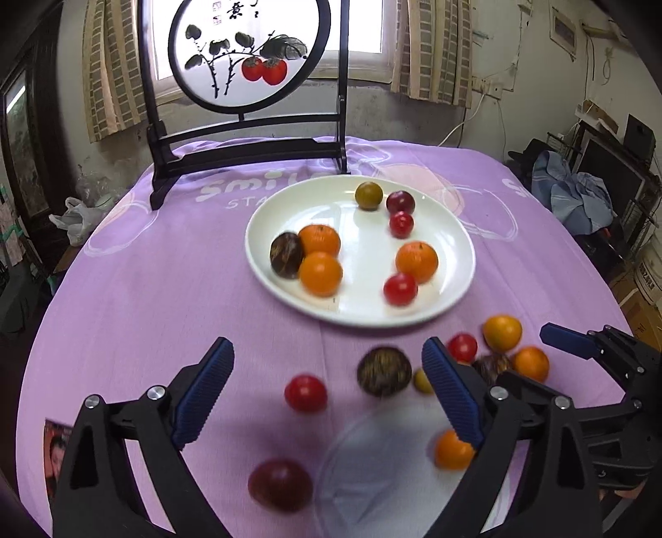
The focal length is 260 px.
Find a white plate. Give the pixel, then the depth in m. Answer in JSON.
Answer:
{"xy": [364, 308], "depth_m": 0.231}

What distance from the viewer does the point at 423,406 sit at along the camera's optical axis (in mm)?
174

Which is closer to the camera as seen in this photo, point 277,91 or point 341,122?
point 277,91

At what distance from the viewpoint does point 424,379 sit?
0.571ft

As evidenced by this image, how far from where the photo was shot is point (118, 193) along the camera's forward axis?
908 millimetres

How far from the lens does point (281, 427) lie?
0.16 metres

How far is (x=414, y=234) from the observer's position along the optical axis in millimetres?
310

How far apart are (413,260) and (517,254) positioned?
199 mm

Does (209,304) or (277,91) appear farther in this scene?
(277,91)

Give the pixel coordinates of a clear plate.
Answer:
(385, 468)

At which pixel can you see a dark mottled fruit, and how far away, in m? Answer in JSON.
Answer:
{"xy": [384, 371], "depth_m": 0.177}

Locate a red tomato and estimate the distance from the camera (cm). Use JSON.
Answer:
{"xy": [305, 393], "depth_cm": 16.3}

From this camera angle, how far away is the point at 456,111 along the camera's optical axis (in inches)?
34.32

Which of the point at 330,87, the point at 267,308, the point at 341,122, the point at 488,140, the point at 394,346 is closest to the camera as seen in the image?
the point at 394,346

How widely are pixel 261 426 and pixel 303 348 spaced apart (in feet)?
0.25

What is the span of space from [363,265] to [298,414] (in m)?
0.17

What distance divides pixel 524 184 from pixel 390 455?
1.27 m

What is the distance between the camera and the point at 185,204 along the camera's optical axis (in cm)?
36.6

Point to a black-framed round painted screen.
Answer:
(248, 54)

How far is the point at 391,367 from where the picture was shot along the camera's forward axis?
178mm

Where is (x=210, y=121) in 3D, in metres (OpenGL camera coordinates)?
(-0.492, 0.637, -0.858)

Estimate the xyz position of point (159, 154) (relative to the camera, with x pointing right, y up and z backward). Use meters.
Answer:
(-0.314, 0.220, -0.362)

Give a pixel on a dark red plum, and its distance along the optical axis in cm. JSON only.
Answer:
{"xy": [280, 484], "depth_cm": 11.1}
